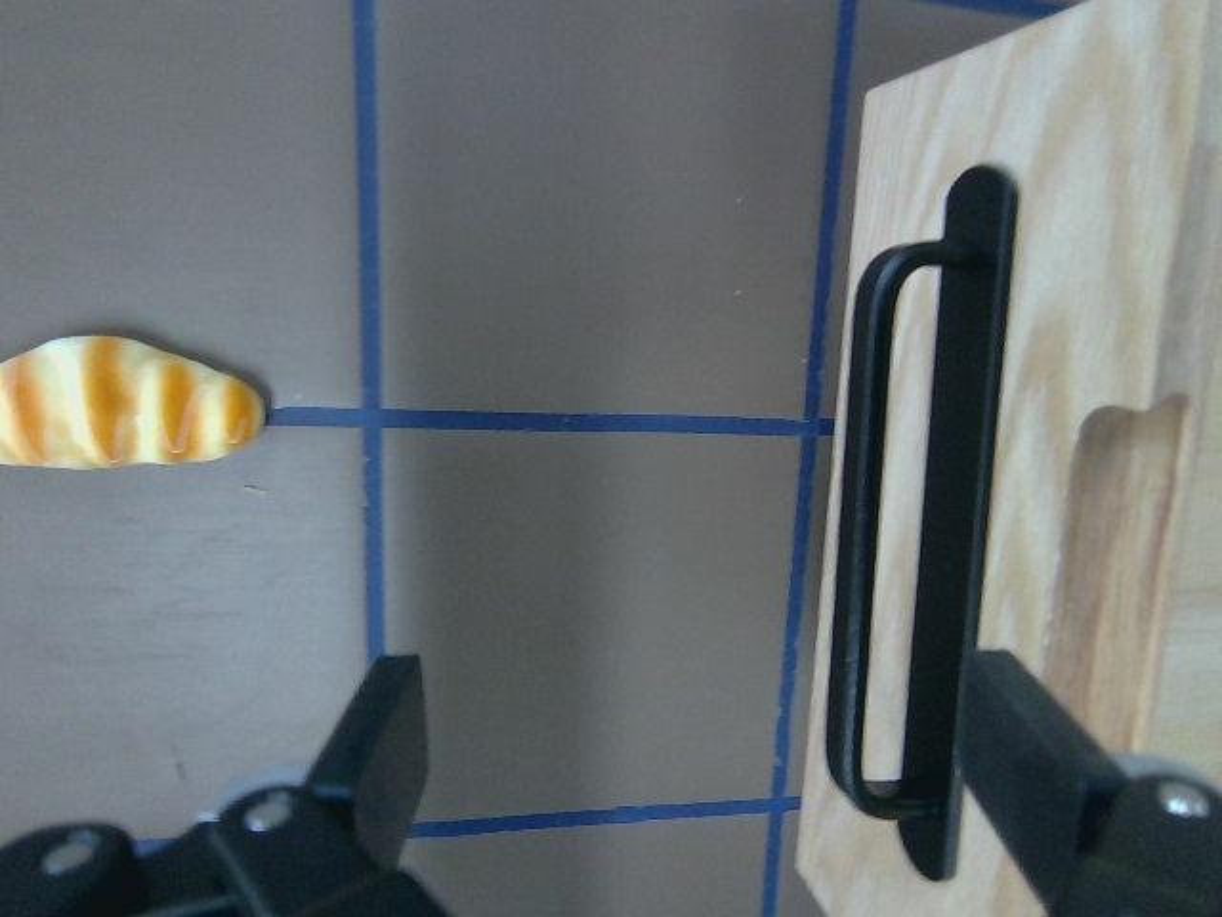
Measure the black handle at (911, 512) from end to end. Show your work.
Actual size ≈ 19.5 cm
Edge pixels: (884, 815), (937, 241)
Apparent size = √((937 - 884)² + (815 - 241)²) = 576 px
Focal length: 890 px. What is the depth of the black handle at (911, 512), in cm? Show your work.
Depth = focal length × actual size / apparent size = 890 × 19.5 / 576 = 30.1 cm
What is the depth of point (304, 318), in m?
0.441
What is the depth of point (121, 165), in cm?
41.1
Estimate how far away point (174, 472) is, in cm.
44.4
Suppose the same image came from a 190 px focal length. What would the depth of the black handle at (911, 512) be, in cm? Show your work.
Depth = focal length × actual size / apparent size = 190 × 19.5 / 576 = 6.4 cm
